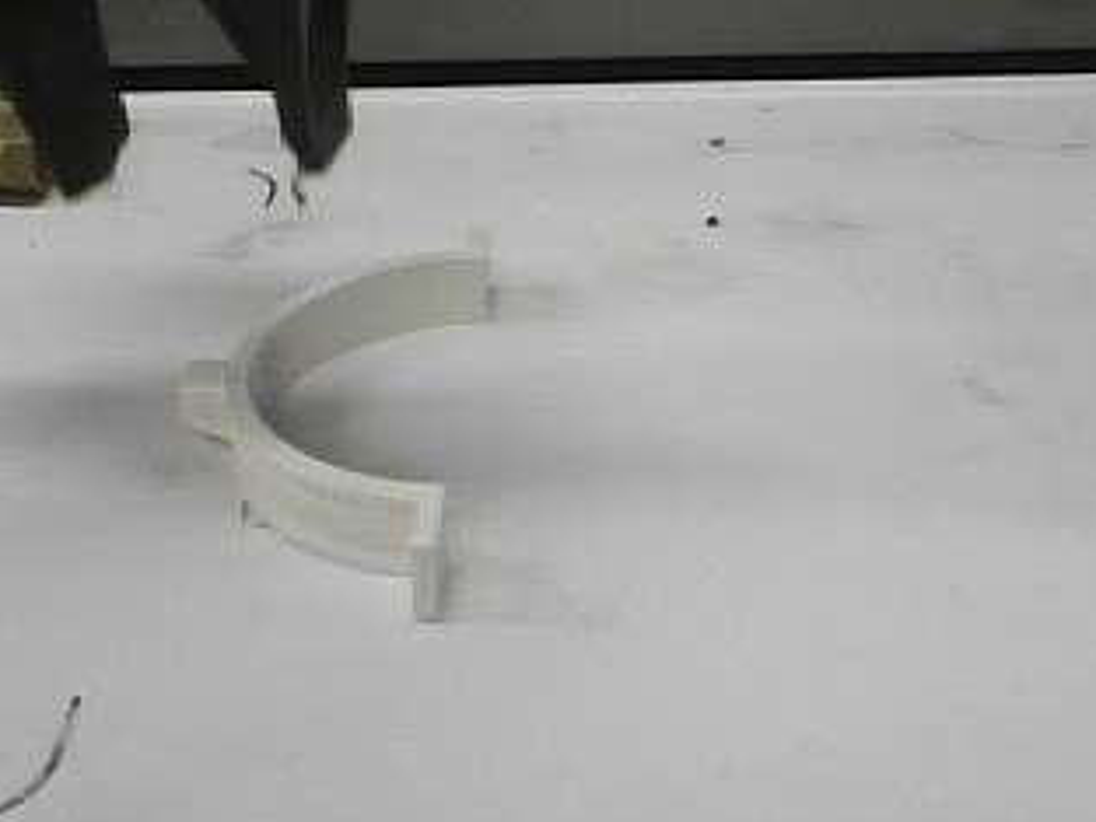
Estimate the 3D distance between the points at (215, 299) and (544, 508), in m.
0.15
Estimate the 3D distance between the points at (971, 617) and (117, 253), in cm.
29.3
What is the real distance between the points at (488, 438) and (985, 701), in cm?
14.5
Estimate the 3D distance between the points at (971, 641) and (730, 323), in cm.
14.7
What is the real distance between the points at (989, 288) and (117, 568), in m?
0.26
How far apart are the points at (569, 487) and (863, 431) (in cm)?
7.7
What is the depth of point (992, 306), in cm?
49.4
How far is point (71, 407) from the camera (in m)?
0.45
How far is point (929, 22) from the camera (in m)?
0.66
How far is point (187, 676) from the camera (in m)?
0.35
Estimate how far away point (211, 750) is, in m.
0.34
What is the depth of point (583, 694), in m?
0.35
